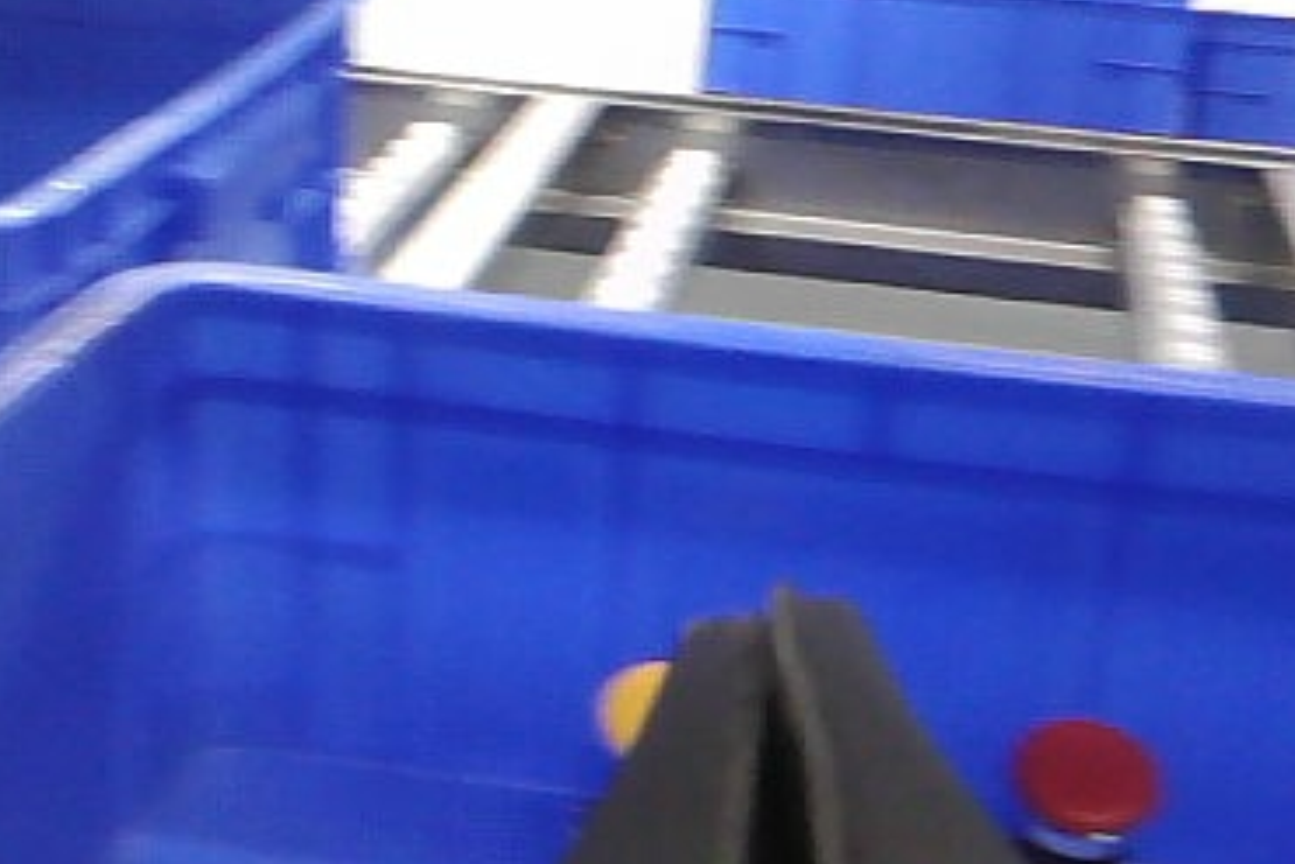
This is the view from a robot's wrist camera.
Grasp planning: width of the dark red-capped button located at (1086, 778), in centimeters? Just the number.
3.4

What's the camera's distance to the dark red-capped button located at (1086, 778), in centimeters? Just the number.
41.0

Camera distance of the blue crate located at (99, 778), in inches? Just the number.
17.8

